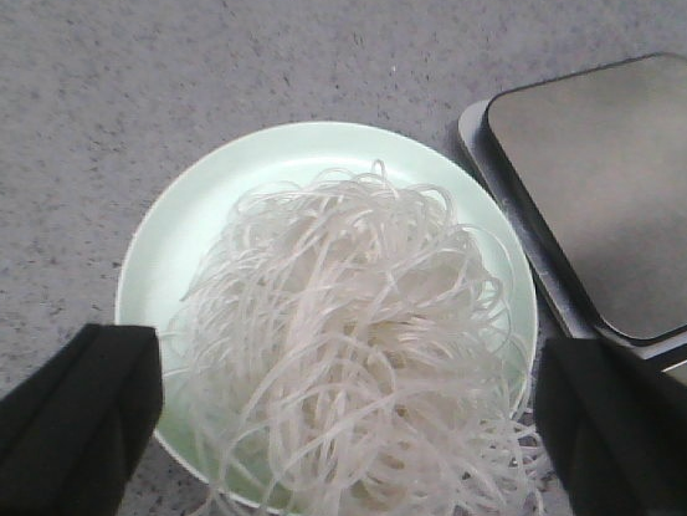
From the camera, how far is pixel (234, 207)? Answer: 29.8 centimeters.
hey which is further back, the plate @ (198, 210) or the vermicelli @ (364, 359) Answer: The plate.
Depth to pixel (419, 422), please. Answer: 22.3 centimeters.
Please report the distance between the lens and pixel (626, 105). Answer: 31.1 centimeters.
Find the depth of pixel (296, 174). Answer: 30.8 centimeters.
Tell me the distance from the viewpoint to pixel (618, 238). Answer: 27.5 centimeters.
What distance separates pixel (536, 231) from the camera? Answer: 28.7 centimeters.
